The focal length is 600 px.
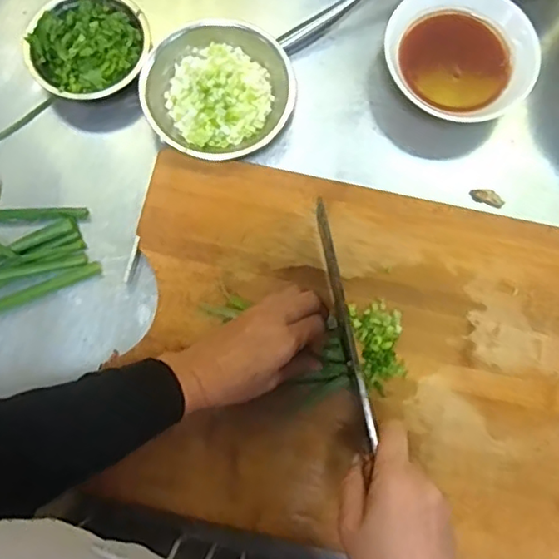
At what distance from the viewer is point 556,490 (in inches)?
21.97

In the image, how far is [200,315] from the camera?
55.8 cm

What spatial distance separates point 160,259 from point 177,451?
171mm

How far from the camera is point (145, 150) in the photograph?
60.2cm

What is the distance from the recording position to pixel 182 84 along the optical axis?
59.6 centimetres

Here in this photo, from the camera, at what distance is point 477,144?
24.94 inches

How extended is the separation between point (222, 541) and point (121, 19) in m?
0.503

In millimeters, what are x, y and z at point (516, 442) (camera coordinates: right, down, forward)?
(212, 143, 562)

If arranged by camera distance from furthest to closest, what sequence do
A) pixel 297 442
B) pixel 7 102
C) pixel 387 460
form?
pixel 7 102 > pixel 297 442 > pixel 387 460

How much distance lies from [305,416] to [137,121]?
0.335 m

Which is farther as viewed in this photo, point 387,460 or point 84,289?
point 84,289

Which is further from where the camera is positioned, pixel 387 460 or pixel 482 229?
pixel 482 229

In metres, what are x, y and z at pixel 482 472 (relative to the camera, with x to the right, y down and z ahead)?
(0.178, 0.166, 0.554)

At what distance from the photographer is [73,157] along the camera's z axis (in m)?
0.606

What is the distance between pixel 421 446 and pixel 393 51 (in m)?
0.387

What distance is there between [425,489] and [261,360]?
15.1 centimetres

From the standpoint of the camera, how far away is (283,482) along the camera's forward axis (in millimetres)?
542

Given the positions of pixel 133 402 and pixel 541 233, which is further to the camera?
pixel 541 233

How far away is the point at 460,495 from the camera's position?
54.9cm

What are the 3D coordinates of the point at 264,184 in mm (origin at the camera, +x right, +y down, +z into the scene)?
(-14, -95, 584)

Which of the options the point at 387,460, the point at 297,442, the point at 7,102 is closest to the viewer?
the point at 387,460

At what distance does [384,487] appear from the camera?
1.379ft

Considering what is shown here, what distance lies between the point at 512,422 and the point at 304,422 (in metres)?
0.187
